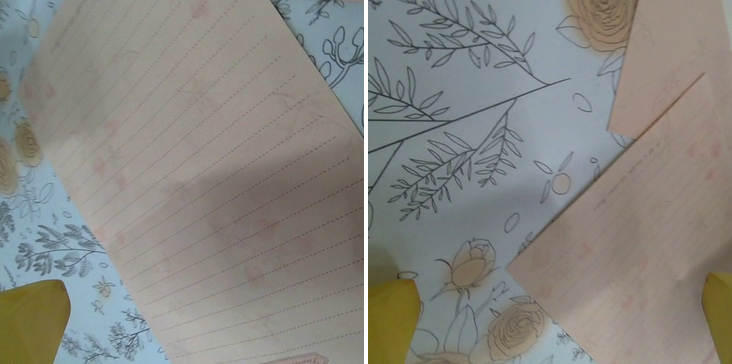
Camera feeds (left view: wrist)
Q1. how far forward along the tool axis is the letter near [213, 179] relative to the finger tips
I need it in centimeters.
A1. 4.2 centimeters.

